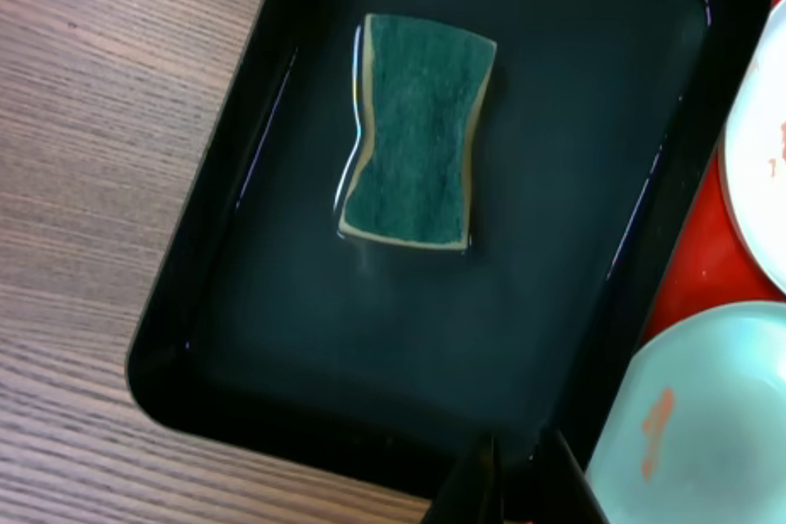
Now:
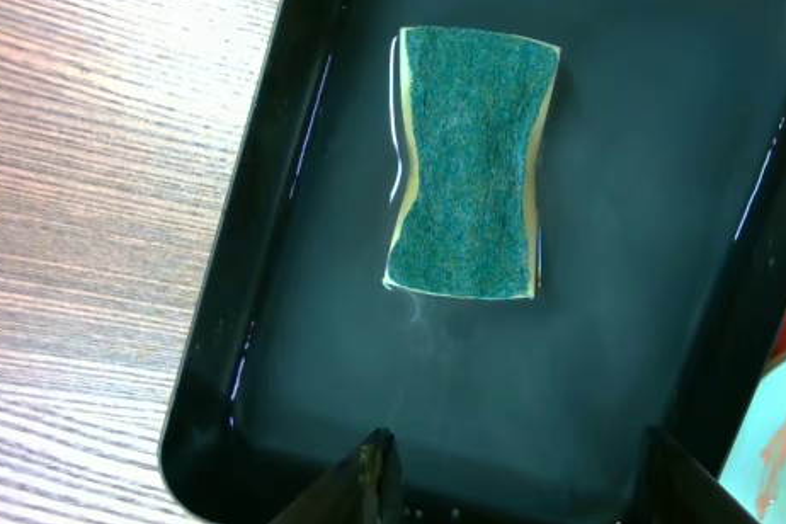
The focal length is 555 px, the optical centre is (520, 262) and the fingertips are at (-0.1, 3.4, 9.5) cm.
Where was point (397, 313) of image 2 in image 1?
[347, 260]
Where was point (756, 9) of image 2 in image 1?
[654, 30]
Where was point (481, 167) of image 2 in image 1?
[428, 135]
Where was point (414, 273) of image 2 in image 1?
[366, 218]
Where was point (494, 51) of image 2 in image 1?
[443, 40]
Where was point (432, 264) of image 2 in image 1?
[382, 212]
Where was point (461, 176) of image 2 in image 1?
[411, 140]
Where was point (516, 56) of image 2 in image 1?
[461, 46]
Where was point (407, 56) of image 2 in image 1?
[371, 38]
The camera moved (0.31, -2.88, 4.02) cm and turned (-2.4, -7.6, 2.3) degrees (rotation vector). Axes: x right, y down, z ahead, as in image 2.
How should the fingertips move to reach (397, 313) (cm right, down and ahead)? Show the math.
In image 1: (347, 260)
Lens distortion: small
Without the rotation = (347, 260) rotated by (2.4, 7.6, -2.3) degrees = (424, 242)
Disparity in y = 242 - 313 = -71 px
Pixels from centre = 242 - 262 = -20 px
Depth = (focal length * move down - pixels from centre * move ahead) / disparity = (555 * (-2.88) - (-20) * 4.02) / (-71) = (-1598.4 - (-80.4)) / (-71) = -1518 / (-71) = 21.4 cm
Right of the camera = (x - centre x) * depth / focal length = (397 - 520) * 21.4 / 555 = -4.7 cm
Down from the camera = (y - centre y) * depth / focal length = (313 - 262) * 21.4 / 555 = 2.0 cm
Offset = (right, down, depth) - fingertips = (-4.7, 2.0, 21.4) - (-0.1, 3.4, 9.5) = (-4.6, -1.4, 11.9) cm
Between the fingers? no
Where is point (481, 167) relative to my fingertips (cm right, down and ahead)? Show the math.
In image 1: (428, 135)
Lens distortion: small
Without the rotation = (428, 135) rotated by (2.4, 7.6, -2.3) degrees = (496, 115)
Disparity in y = 115 - 167 = -52 px
Pixels from centre = 115 - 262 = -147 px
Depth = (focal length * move down - pixels from centre * move ahead) / disparity = (555 * (-2.88) - (-147) * 4.02) / (-52) = (-1598.4 - (-590.94)) / (-52) = -1007.46 / (-52) = 19.4 cm
Right of the camera = (x - centre x) * depth / focal length = (481 - 520) * 19.4 / 555 = -1.4 cm
Down from the camera = (y - centre y) * depth / focal length = (167 - 262) * 19.4 / 555 = -3.3 cm
Offset = (right, down, depth) - fingertips = (-1.4, -3.3, 19.4) - (-0.1, 3.4, 9.5) = (-1.3, -6.7, 9.9) cm
Between the fingers? no
